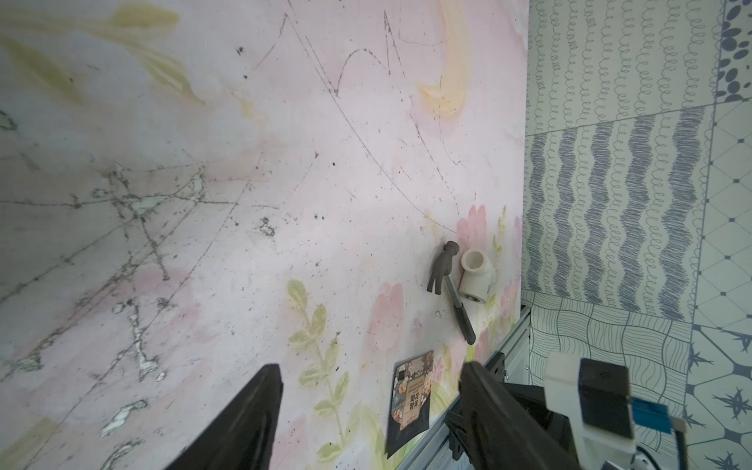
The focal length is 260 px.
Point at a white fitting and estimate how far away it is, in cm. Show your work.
Location: (476, 265)
Endpoints: (475, 301), (478, 251)
Size in pixels = sqrt((478 - 475)^2 + (301 - 251)^2) = 50 px
True size ≈ 6.4 cm
Depth = focal length * true size / size in pixels = 260 * 6.4 / 50 = 33.3 cm
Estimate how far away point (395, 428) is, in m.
0.28
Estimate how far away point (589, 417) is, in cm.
17.4
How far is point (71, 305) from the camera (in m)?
0.11
